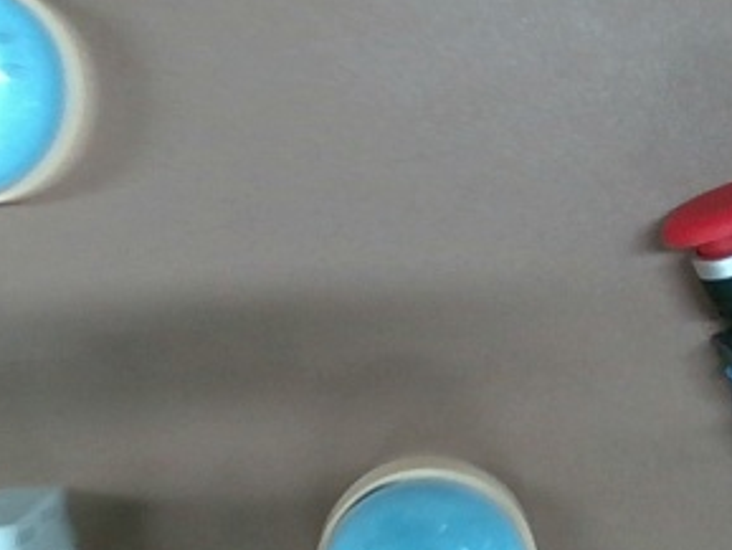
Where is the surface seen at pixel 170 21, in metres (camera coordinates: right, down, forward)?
(-0.056, -0.073, 0.281)

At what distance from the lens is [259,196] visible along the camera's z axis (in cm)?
28.6

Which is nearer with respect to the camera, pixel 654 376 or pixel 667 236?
pixel 667 236

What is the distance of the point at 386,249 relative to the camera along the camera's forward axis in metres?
0.285

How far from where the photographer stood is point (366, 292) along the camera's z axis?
287 mm

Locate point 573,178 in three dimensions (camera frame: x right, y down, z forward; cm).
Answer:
(6.0, -2.8, 27.9)

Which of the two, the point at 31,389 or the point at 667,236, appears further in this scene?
the point at 31,389

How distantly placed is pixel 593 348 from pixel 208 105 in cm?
13.2

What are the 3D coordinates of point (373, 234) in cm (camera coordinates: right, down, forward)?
(0.3, -1.2, 28.5)

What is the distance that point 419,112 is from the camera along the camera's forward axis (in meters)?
0.280

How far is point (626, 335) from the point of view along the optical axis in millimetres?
284

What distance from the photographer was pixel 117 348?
0.962ft

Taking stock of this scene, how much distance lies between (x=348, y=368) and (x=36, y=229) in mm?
99

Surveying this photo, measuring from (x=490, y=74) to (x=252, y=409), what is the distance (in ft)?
0.393

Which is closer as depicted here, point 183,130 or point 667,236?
point 667,236

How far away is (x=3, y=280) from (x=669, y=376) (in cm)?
19.7

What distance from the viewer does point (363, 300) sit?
28.7 cm

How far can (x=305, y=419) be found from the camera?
11.52 inches

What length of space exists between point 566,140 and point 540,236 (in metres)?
0.029

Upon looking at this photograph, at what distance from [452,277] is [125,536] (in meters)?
0.124

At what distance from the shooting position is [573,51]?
275 millimetres
